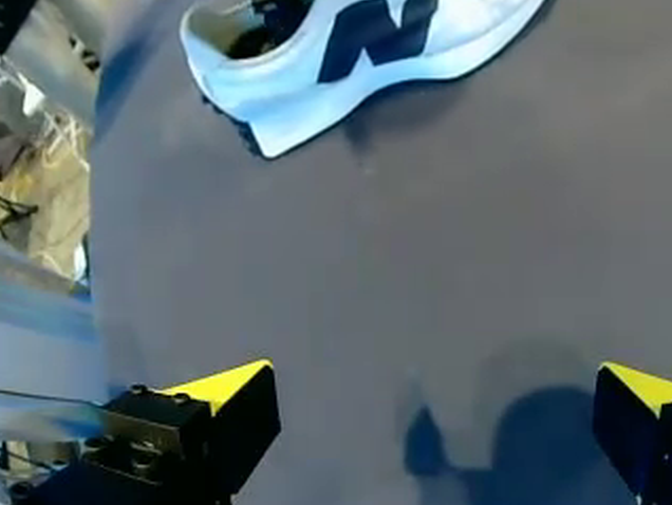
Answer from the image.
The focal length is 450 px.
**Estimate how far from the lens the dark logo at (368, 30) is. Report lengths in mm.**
Roughly 266 millimetres.

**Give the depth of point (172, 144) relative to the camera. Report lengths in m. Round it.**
0.41 metres or so.

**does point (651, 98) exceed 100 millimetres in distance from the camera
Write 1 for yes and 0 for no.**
1

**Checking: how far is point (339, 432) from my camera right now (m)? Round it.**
The depth is 0.27 metres.

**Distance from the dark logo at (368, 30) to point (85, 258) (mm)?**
I get 1120 millimetres.

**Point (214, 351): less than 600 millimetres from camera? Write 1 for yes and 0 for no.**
1

